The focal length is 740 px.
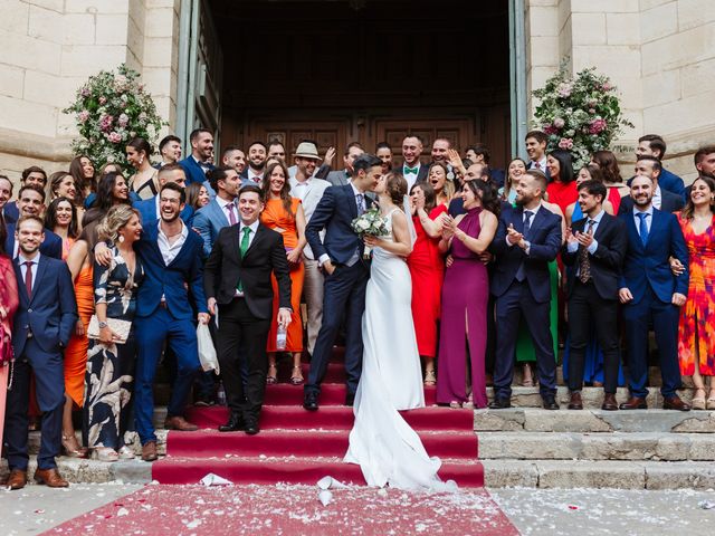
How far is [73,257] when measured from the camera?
605 centimetres

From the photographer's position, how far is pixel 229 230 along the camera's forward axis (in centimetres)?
609

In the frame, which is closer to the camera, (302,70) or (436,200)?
(436,200)

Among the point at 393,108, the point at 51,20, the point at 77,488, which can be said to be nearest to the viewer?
the point at 77,488

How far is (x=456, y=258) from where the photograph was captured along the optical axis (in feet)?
21.8

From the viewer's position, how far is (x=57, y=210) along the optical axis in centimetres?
636

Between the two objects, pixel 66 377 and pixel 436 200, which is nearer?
pixel 66 377

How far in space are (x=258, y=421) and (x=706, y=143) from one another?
258 inches

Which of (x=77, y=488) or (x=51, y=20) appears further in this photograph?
(x=51, y=20)

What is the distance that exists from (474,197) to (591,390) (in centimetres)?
198

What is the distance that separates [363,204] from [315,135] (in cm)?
781

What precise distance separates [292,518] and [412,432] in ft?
4.45

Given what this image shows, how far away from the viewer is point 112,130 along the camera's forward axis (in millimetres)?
8609

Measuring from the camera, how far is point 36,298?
18.2 feet

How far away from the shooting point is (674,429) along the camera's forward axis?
6012 millimetres

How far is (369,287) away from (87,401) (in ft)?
7.98

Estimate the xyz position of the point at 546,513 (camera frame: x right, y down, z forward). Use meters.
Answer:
(1.21, 1.57, 4.75)

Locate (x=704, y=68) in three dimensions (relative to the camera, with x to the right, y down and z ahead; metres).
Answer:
(4.40, -2.53, 9.41)

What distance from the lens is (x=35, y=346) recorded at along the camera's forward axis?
5.52 meters

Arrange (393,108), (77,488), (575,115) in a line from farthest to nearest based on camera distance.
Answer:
(393,108), (575,115), (77,488)

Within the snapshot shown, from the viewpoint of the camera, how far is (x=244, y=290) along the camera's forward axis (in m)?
5.91

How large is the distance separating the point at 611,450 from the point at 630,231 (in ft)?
6.36

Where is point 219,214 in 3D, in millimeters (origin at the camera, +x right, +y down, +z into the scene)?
(-1262, -485, 6785)
